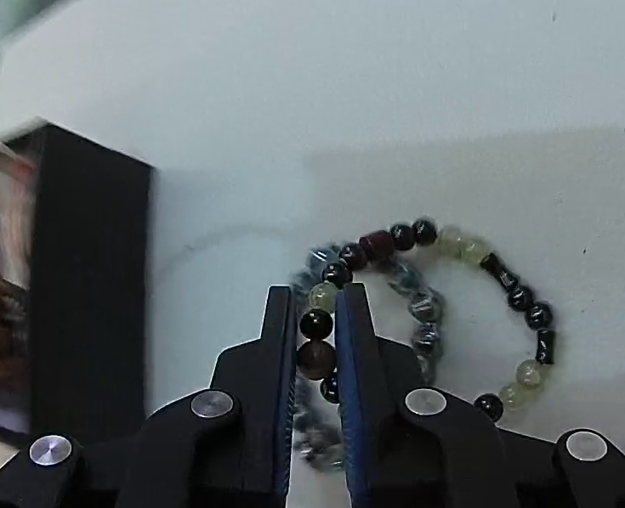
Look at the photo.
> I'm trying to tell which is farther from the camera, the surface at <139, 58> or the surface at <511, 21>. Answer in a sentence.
The surface at <139, 58> sits farther back.
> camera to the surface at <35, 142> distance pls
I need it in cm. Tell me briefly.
Close to 17 centimetres.
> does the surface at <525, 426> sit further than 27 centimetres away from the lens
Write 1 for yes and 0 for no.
0
